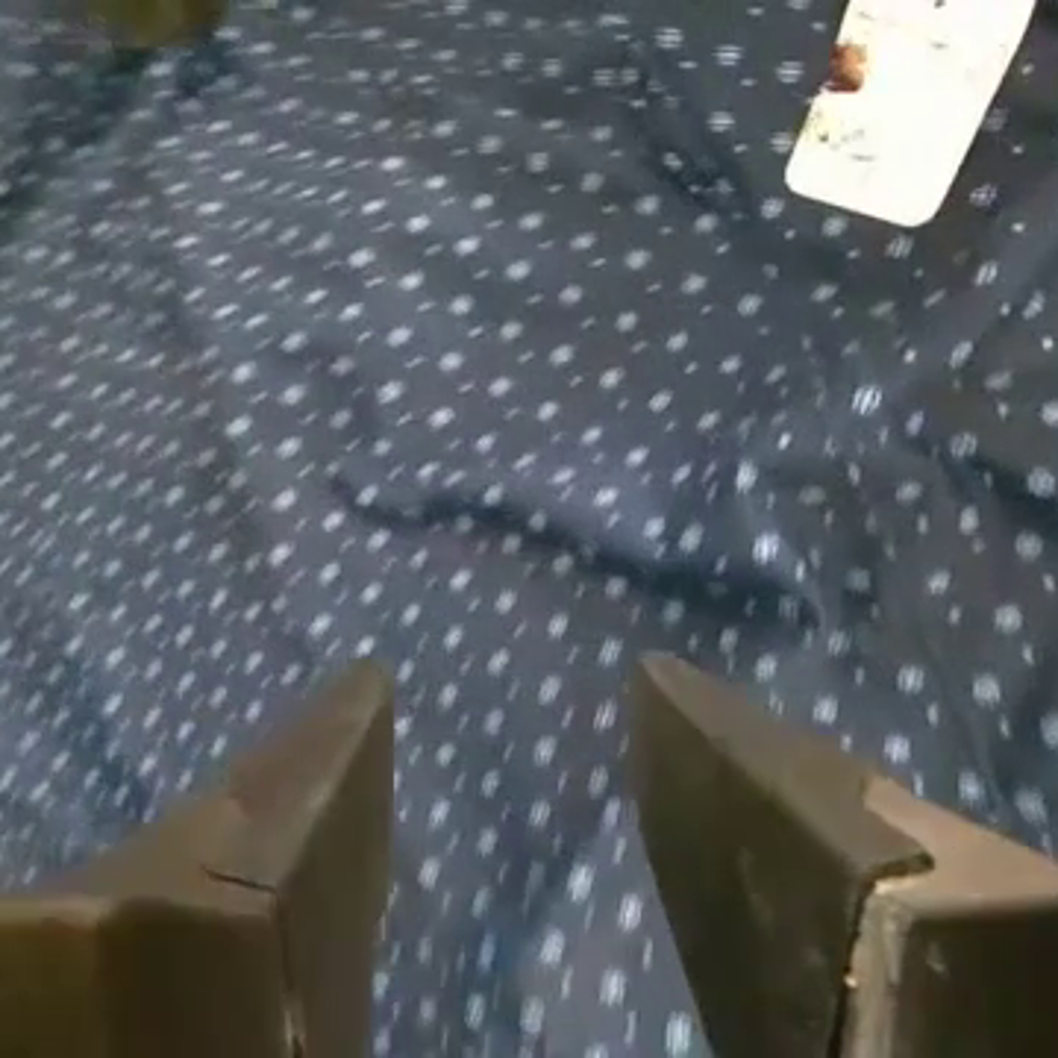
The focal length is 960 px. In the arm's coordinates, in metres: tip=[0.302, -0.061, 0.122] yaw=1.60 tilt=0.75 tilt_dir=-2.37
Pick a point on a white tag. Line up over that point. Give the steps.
White tag: at (924, 48)
Going straight down, the gripper lands at: (776, 695)
Offset right in the image ≈ 0.041 m
Offset up in the image ≈ 0.139 m
Image right, in the arm's axes = (cos(yaw), sin(yaw)) = (cos(1.60), sin(1.60)) = (-0.029, 1.000)
Image up, in the arm's axes = (-sin(yaw), cos(yaw)) = (-1.000, -0.029)
Move = offset right × image right + offset up × image up = 0.041 × (-0.029, 1.000) + 0.139 × (-1.000, -0.029) = (-0.140, 0.037) m
Target = tip + move = (0.302, -0.061) + (-0.140, 0.037) = (0.162, -0.024) m
Length of the move = √((-0.140)² + 0.037²) = 0.145 m
Already lined up (within 0.02 m)? 0.145 ≥ 0.02, so no
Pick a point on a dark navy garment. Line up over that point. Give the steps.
Dark navy garment: at (315, 342)
Going straight down, the gripper lands at: (776, 695)
Offset right in the image ≈ -0.126 m
Offset up in the image ≈ 0.105 m
Image right, in the arm's axes = (cos(yaw), sin(yaw)) = (cos(1.60), sin(1.60)) = (-0.029, 1.000)
Image up, in the arm's axes = (-sin(yaw), cos(yaw)) = (-1.000, -0.029)
Move = offset right × image right + offset up × image up = -0.126 × (-0.029, 1.000) + 0.105 × (-1.000, -0.029) = (-0.101, -0.129) m
Target = tip + move = (0.302, -0.061) + (-0.101, -0.129) = (0.201, -0.190) m
Length of the move = √((-0.101)² + (-0.129)²) = 0.164 m
Already lined up (within 0.02 m)? 0.164 ≥ 0.02, so no
